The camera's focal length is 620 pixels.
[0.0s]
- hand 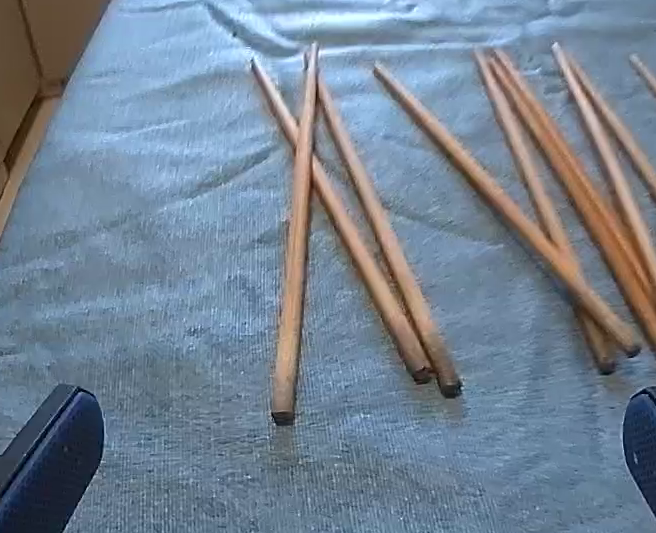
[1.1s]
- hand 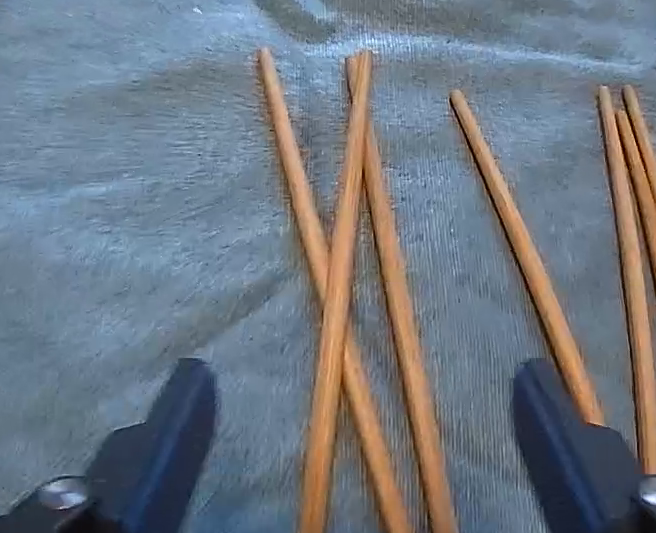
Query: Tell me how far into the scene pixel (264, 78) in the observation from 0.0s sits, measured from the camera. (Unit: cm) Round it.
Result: 35
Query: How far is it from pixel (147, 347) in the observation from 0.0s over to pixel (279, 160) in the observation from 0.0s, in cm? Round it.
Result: 12
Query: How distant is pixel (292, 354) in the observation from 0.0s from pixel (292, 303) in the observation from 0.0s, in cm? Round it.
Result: 2
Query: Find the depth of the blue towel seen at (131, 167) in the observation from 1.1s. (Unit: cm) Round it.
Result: 20
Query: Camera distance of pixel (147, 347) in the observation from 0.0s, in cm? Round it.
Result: 23
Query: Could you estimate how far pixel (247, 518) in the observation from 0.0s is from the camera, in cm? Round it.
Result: 18
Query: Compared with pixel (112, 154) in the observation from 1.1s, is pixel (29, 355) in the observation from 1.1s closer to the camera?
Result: Yes.
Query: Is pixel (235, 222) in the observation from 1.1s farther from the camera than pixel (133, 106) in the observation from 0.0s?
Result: No.
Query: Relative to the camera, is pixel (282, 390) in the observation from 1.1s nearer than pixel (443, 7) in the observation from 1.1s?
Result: Yes.
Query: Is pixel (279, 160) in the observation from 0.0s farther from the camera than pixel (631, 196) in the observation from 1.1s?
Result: Yes.
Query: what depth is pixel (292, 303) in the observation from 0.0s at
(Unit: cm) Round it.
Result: 23
